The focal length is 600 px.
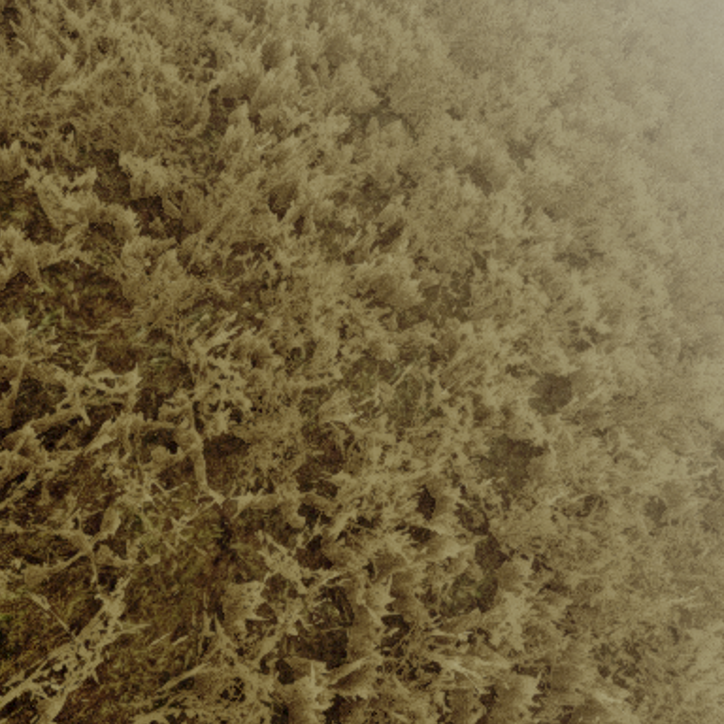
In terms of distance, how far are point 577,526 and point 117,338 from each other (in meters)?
3.16

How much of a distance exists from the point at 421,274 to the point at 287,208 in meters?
1.05

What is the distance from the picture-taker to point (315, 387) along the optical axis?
3926 millimetres

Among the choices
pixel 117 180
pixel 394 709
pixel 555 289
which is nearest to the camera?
pixel 394 709

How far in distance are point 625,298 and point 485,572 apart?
262 centimetres

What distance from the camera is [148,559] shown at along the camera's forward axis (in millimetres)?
3243

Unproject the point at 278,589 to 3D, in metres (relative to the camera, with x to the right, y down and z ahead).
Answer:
(-0.41, 1.16, 3.46)

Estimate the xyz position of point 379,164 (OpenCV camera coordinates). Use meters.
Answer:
(0.15, -1.55, 4.57)

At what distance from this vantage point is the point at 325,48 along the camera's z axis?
4.54 m

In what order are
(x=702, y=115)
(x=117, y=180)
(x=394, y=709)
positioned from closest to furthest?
(x=394, y=709) < (x=117, y=180) < (x=702, y=115)

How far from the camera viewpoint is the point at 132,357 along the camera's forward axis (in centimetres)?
350

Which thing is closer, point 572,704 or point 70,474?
point 70,474

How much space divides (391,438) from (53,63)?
2914 millimetres

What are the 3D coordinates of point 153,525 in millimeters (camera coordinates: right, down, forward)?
(-995, 773, 3301)

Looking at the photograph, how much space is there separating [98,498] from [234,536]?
686mm

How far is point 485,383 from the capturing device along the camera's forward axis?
3.95 metres

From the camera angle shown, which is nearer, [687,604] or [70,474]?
[70,474]

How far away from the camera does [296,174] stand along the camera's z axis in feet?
13.0

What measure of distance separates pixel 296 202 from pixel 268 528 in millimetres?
2024

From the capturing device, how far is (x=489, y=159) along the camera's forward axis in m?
5.29

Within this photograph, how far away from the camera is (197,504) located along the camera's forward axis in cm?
342

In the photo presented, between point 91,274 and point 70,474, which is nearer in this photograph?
point 70,474

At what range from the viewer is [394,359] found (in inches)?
167
